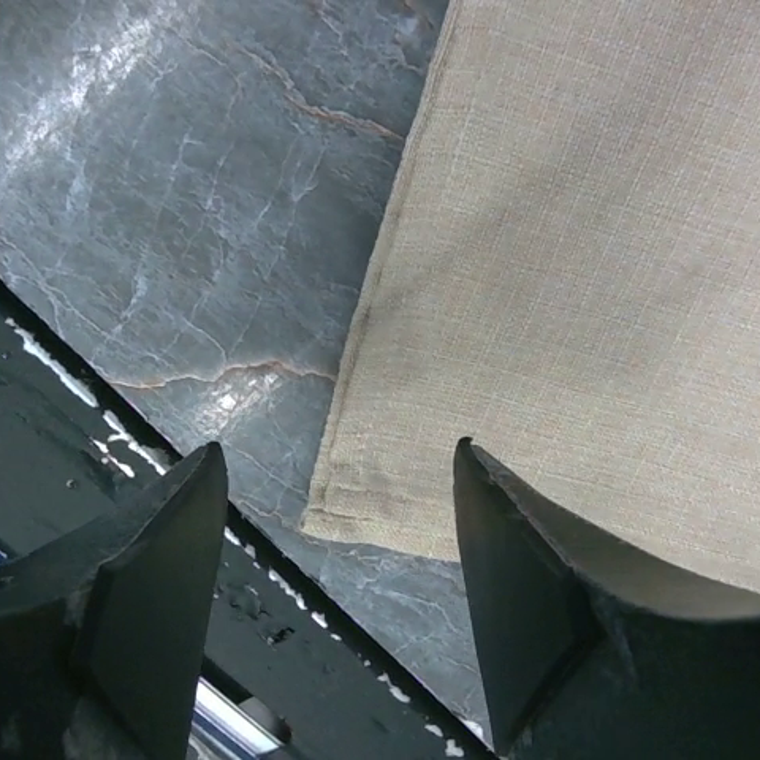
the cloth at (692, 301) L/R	right
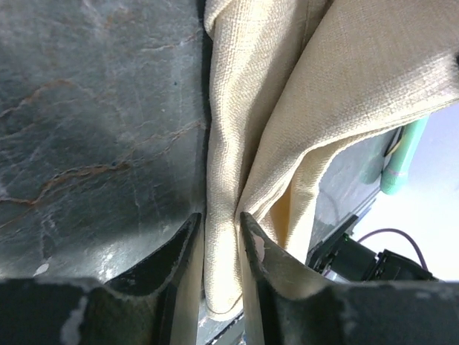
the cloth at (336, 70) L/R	right
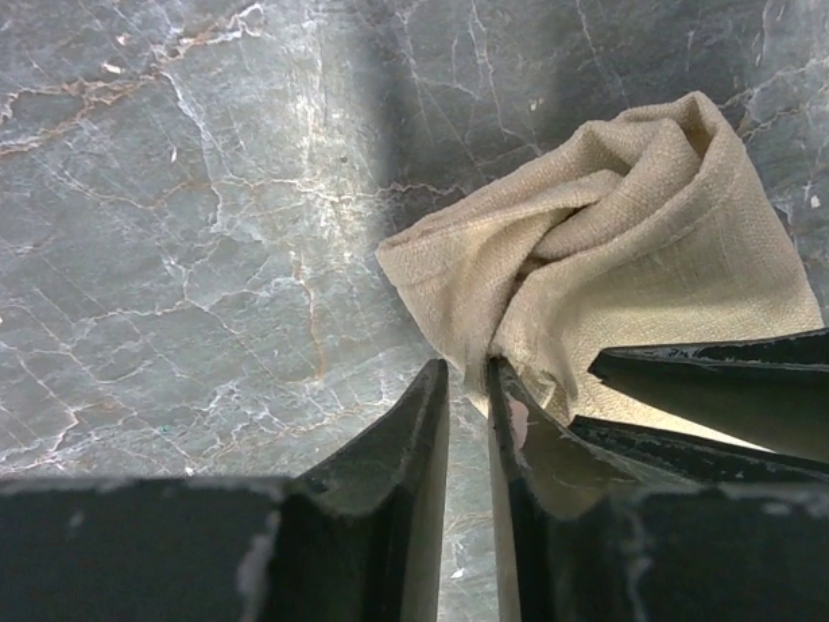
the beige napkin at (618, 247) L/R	right
